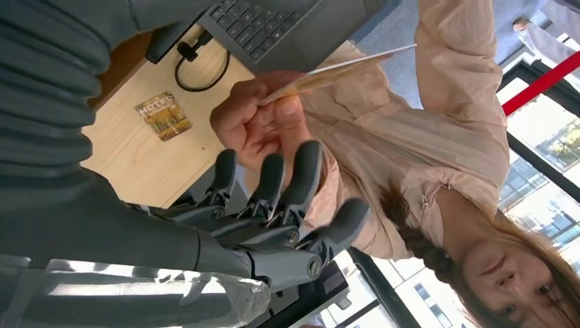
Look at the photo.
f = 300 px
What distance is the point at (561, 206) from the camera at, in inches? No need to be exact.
approx. 99 inches
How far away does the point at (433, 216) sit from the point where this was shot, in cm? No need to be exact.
approx. 63 centimeters
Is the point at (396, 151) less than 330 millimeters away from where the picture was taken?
no
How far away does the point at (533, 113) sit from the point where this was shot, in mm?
approx. 2736 millimeters
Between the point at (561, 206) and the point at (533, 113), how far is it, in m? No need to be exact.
approx. 0.87 meters
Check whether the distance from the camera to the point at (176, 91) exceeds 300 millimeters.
yes
